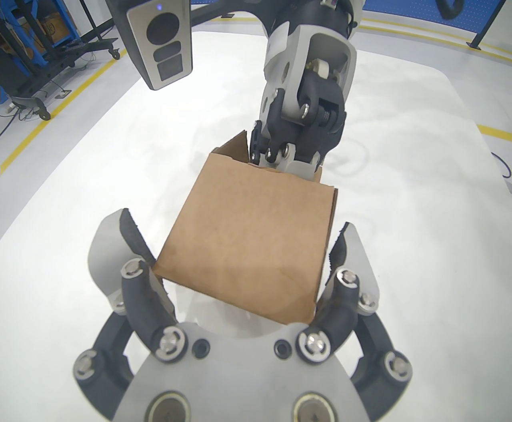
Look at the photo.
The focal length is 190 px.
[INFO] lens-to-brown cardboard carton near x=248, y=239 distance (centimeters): 10.0
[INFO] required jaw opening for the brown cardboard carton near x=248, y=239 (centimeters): 8.3
